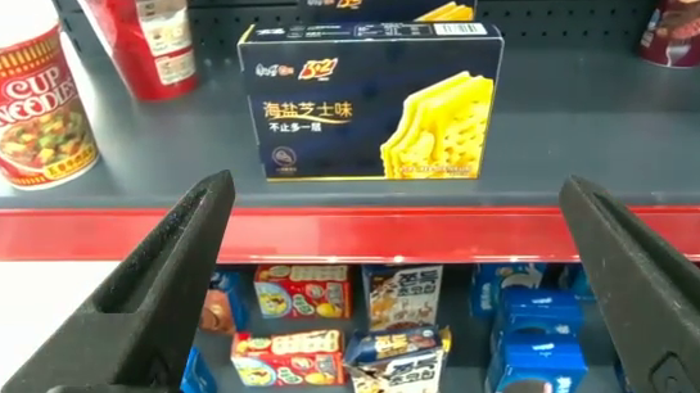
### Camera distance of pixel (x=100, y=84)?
approx. 18.9 inches

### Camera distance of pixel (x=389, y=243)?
approx. 12.0 inches

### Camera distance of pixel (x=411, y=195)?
approx. 11.8 inches

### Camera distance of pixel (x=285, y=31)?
approx. 10.6 inches

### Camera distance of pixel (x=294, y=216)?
approx. 11.9 inches

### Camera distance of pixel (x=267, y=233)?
approx. 12.3 inches

